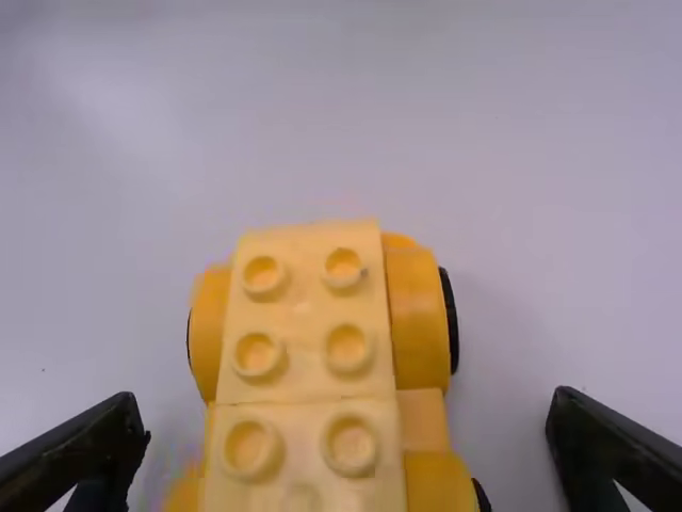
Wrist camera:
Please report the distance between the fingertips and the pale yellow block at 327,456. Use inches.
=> 1.3 in
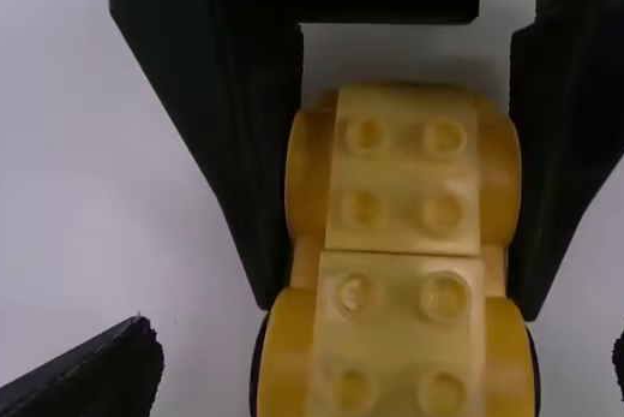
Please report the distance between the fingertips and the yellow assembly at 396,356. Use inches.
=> 0.4 in
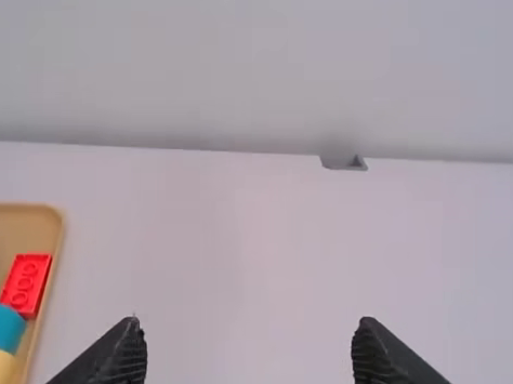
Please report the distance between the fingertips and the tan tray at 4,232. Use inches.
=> 16.4 in
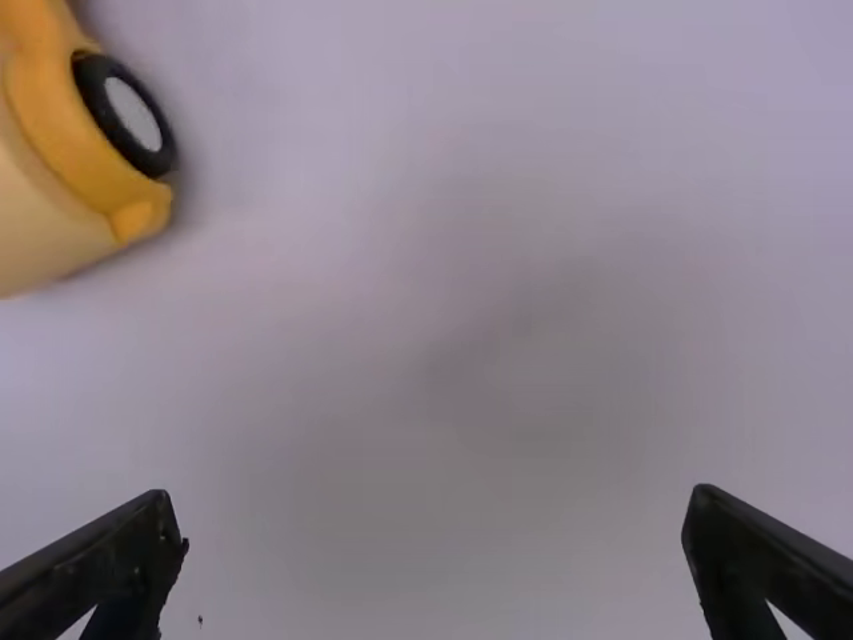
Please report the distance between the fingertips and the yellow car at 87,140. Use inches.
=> 3.8 in
